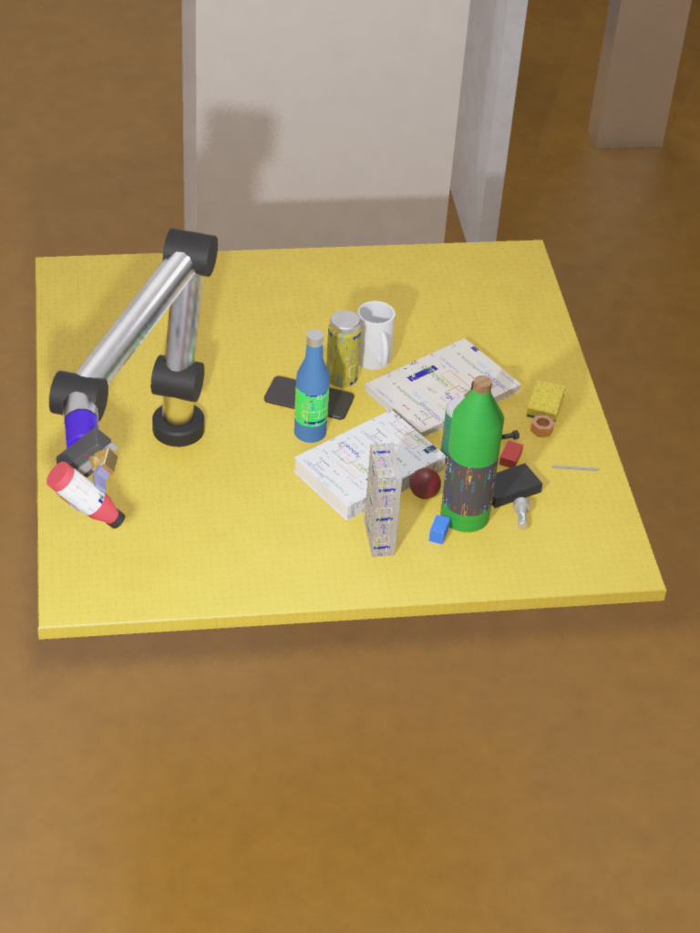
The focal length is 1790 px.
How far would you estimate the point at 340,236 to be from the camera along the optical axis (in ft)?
14.951

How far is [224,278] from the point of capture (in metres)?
3.648

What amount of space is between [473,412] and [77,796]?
1.325 m

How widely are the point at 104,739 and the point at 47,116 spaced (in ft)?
8.140

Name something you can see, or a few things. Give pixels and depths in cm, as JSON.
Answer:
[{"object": "book", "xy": [349, 461], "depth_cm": 321.4}, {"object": "bottle", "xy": [472, 458], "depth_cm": 302.8}]

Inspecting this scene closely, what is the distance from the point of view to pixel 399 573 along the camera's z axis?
306.6cm

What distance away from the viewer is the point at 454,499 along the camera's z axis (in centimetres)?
310.5

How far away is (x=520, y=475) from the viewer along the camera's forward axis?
3229 mm

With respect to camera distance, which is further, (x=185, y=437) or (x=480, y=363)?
(x=480, y=363)

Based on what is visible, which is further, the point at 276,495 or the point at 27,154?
the point at 27,154

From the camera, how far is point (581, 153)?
5.621m

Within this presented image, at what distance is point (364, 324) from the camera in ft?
11.142

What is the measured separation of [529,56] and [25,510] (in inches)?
104.75

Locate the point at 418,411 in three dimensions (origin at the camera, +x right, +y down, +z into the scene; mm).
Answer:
(129, -103, 3350)

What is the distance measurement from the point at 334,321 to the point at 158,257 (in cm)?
53.7

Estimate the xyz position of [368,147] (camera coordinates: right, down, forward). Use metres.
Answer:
(0.046, -0.781, 4.385)

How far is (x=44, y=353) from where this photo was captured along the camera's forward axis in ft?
11.300

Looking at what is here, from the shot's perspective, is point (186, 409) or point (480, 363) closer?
point (186, 409)
